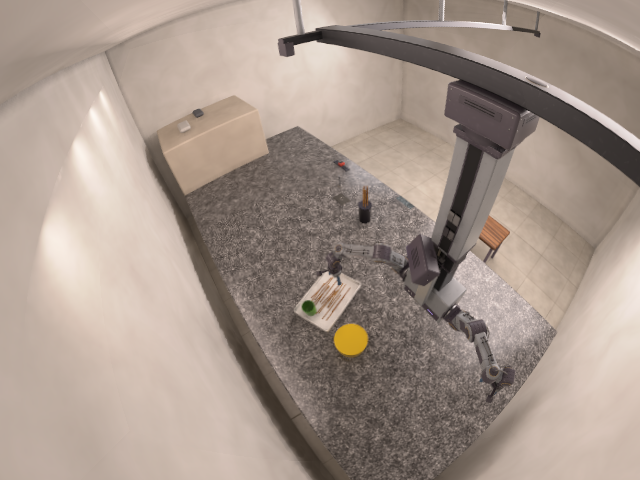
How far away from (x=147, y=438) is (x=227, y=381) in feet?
2.982

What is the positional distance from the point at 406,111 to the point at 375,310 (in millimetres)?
4631

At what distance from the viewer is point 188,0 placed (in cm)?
49.9

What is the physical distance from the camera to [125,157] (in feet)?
5.058

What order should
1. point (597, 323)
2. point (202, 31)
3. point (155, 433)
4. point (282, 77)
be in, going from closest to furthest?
point (155, 433)
point (597, 323)
point (202, 31)
point (282, 77)

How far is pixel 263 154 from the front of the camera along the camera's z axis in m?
3.138

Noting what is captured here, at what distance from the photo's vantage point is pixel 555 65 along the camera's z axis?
2.160m

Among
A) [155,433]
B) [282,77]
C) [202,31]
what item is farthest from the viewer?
[282,77]

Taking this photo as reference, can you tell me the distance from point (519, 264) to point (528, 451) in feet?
8.255

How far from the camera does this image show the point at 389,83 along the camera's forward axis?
453.1 centimetres

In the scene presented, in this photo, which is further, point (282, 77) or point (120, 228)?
point (282, 77)

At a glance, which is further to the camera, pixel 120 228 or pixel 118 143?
pixel 118 143

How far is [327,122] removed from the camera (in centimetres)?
439.0

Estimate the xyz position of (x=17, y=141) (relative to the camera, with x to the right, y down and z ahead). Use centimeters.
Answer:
(-70.6, -23.0, 35.1)

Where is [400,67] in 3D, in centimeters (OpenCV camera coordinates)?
(149.3, -319.9, 440.4)

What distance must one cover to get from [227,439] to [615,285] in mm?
2811

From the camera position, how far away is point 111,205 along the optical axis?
937mm

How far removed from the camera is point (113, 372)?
1.428ft

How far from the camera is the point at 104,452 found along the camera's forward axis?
258 millimetres

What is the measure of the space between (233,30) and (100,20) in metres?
3.365

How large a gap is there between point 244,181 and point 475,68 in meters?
2.597

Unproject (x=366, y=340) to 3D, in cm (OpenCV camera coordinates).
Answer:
(27.8, 60.1, 159.8)

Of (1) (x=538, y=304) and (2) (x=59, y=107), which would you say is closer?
(2) (x=59, y=107)
